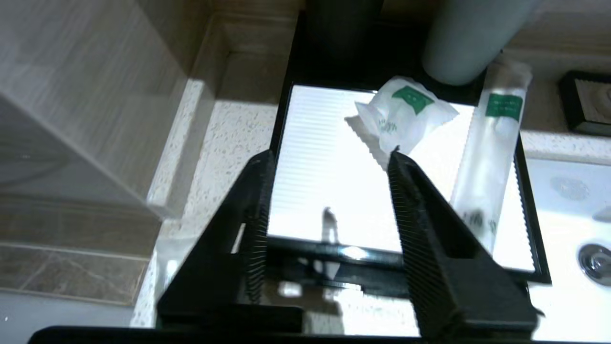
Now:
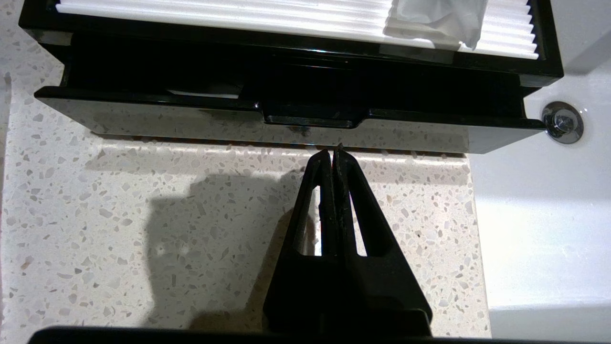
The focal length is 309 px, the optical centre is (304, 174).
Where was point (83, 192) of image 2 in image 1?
hidden
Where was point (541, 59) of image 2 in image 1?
[537, 272]
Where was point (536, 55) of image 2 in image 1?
[534, 269]
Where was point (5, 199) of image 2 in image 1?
hidden
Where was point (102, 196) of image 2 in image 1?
hidden
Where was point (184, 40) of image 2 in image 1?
[326, 255]
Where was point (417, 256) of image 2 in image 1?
out of view
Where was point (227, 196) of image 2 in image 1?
[329, 332]
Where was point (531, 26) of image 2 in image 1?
[530, 247]
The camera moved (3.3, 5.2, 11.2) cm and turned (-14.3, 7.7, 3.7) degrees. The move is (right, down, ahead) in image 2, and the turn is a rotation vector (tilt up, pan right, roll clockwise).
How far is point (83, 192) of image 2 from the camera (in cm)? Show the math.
Match in image 1: hidden, so can't triangulate
Depth by eye ≈ 16.2 cm
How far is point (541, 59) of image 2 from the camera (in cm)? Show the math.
Match in image 1: (537, 272)
Lens distortion: small
With the camera's turn undone = (537, 272) rotated by (14.3, -7.7, -3.7) degrees = (473, 175)
Parallax in y = 175 − 59 = 116 px
Pixels from centre = 175 − 174 = 1 px
Depth = (focal length × move down − pixels from centre × move ahead) / parallax = (309 × 5.2 − 1 × 11.2) / 116 = (1606.8 − 11.2) / 116 = 1595.6 / 116 = 13.8 cm
